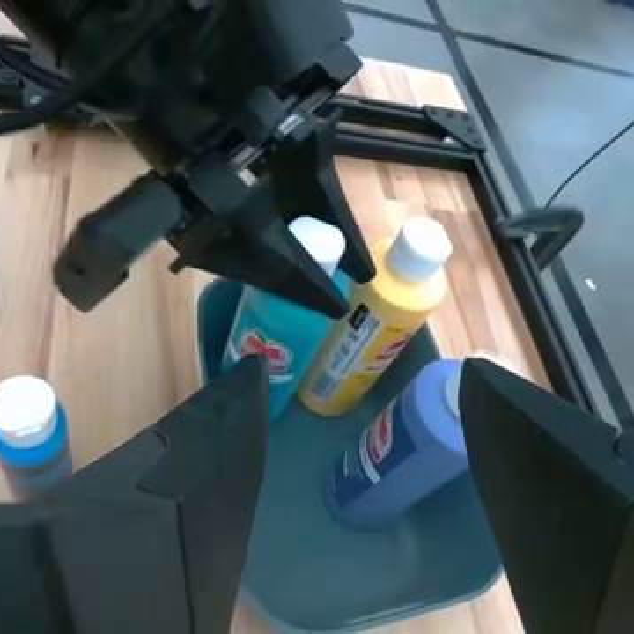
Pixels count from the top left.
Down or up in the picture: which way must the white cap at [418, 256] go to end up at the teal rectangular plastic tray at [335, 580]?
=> down
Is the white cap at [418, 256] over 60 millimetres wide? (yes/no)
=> no
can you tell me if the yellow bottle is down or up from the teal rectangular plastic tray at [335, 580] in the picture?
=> up
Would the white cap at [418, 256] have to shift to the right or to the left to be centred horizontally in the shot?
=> left
